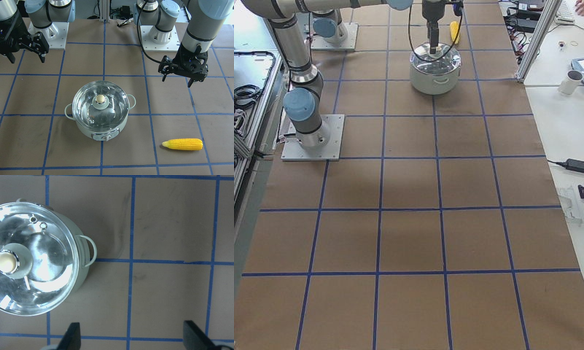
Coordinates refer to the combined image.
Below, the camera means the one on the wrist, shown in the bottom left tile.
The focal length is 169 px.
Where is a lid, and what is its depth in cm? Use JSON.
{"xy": [40, 258], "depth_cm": 41.7}
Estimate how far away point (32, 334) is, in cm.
51.7
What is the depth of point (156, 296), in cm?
50.3
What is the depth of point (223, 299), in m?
0.502
